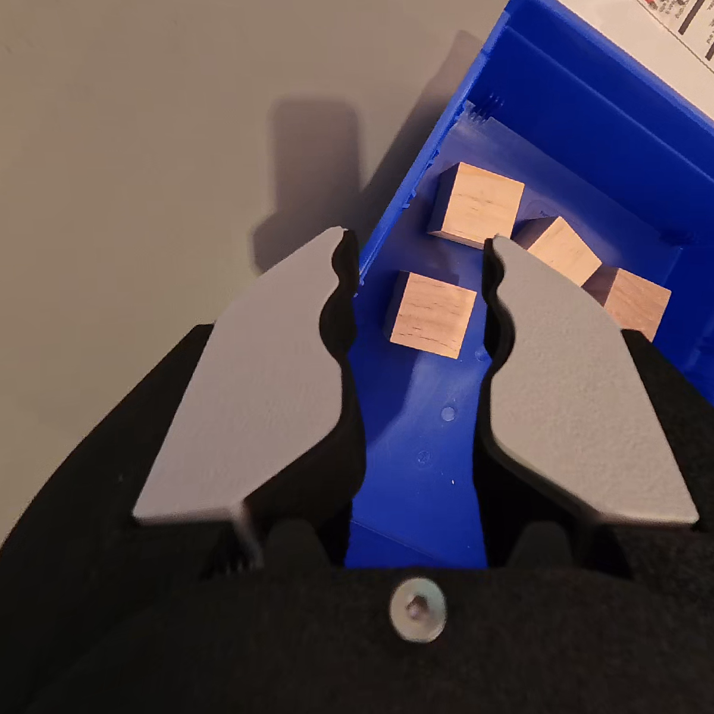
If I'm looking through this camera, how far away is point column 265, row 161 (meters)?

0.269

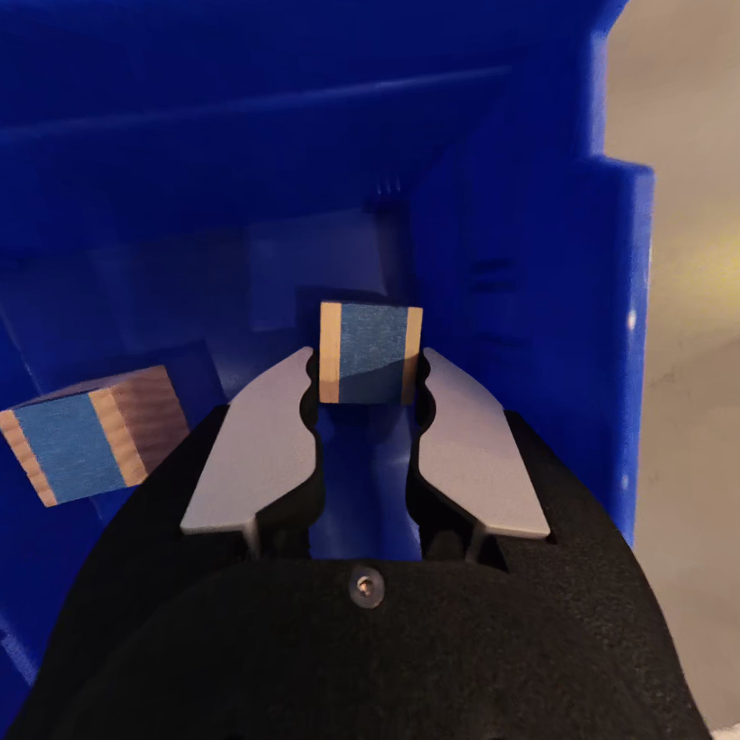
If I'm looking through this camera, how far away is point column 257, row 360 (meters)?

0.152

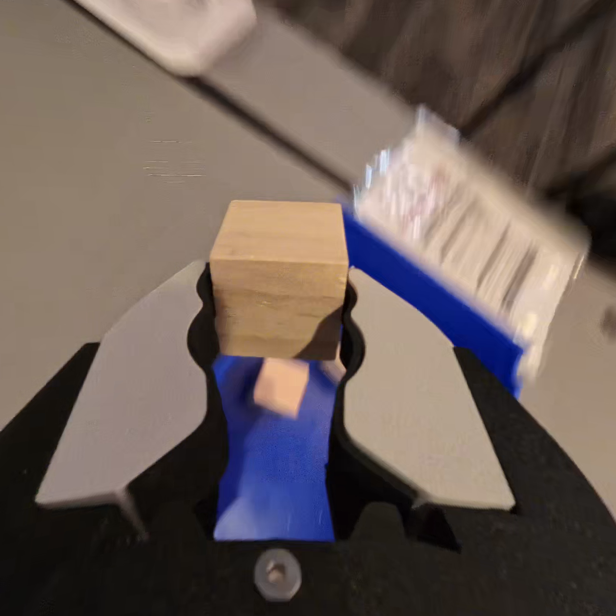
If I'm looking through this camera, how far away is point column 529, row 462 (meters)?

0.071

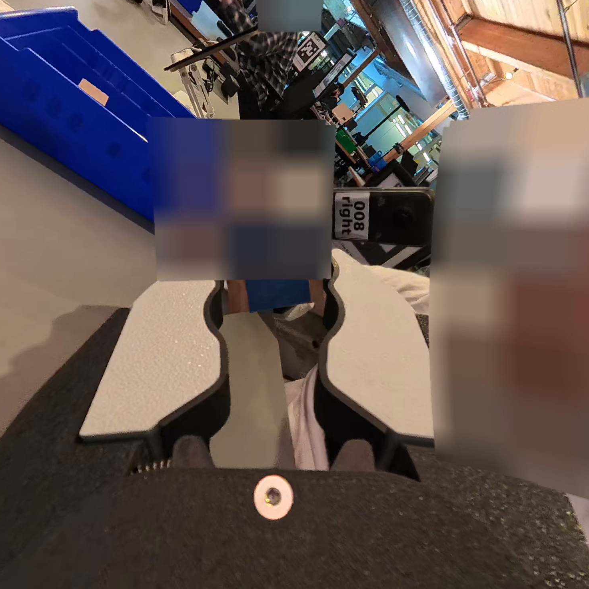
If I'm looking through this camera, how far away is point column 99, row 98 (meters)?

0.444

